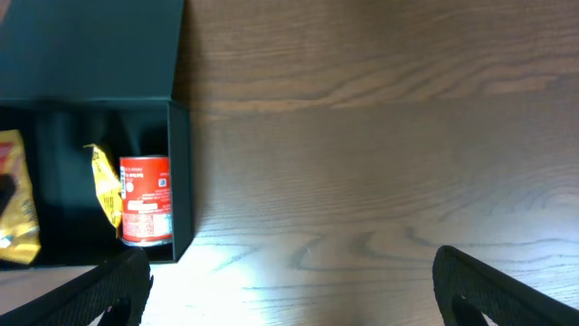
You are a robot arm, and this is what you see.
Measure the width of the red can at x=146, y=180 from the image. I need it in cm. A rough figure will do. about 5 centimeters
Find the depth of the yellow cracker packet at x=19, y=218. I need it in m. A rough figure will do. about 0.27 meters
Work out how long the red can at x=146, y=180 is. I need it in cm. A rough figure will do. about 10 centimeters
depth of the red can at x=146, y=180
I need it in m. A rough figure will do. about 0.33 meters
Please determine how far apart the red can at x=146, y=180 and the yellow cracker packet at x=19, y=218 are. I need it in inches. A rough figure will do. about 4 inches
